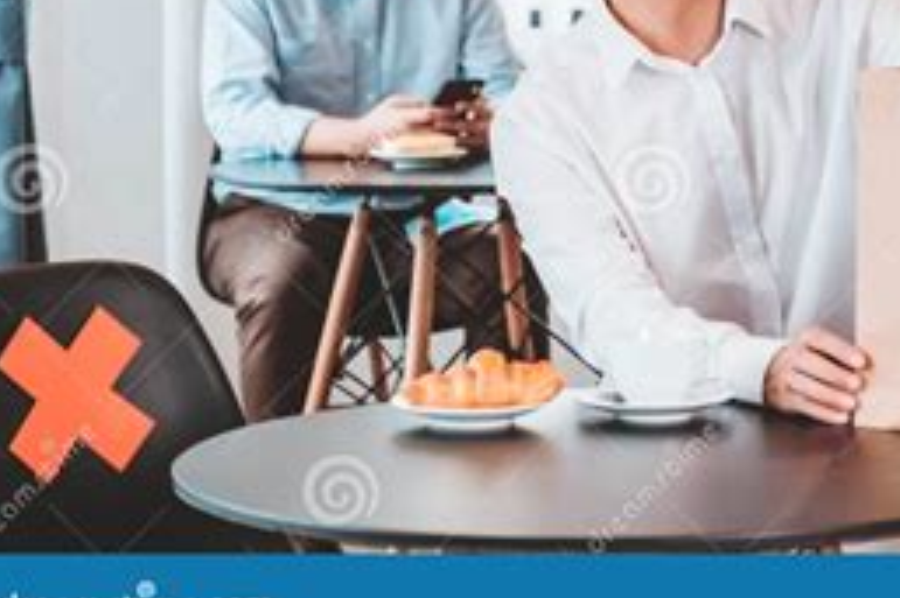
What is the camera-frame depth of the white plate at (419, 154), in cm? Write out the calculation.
Edge pixels: (370, 154), (469, 154)
Physical span across the view ≈ 13.4 cm
Apparent span = 469 - 370 = 99 px
Focal length ≈ 3400 px
Distance = focal length × physical span / apparent span = 3400 × 13.4 / 99 = 460.2 cm
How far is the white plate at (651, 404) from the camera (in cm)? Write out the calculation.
Edge pixels: (572, 395), (731, 402)
Physical span across the view ≈ 13.2 cm
Apparent span = √((731 - 572)² + (402 - 395)²) = 159 px
Distance = focal length × physical span / apparent span = 3400 × 13.2 / 159 = 282.3 cm
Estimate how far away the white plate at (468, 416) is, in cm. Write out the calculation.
Edge pixels: (389, 405), (539, 411)
Physical span across the view ≈ 12.4 cm
Apparent span = √((539 - 389)² + (411 - 405)²) = 150 px
Distance = focal length × physical span / apparent span = 3400 × 12.4 / 150 = 281.1 cm
